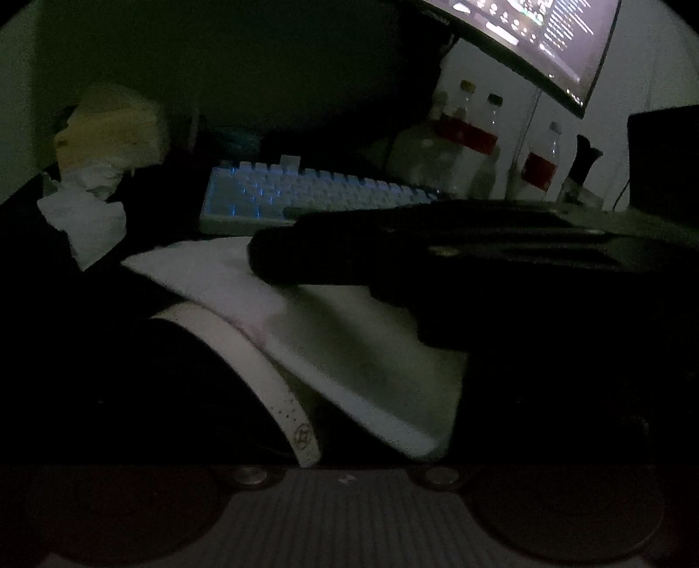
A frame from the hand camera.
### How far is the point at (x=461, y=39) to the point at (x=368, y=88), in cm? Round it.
Going straight from the point at (x=461, y=39) to the point at (x=368, y=88) covers 23 cm.

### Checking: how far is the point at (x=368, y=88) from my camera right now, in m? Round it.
The point at (x=368, y=88) appears at a camera distance of 0.47 m.

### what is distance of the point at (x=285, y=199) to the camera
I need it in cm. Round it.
Along the camera's viewing axis, the point at (x=285, y=199) is 32 cm out.

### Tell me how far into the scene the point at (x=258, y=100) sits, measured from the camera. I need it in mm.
Along the camera's viewing axis, the point at (x=258, y=100) is 445 mm out.

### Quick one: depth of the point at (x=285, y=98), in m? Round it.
The camera is separated from the point at (x=285, y=98) by 0.45 m.

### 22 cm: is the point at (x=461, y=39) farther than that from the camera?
yes

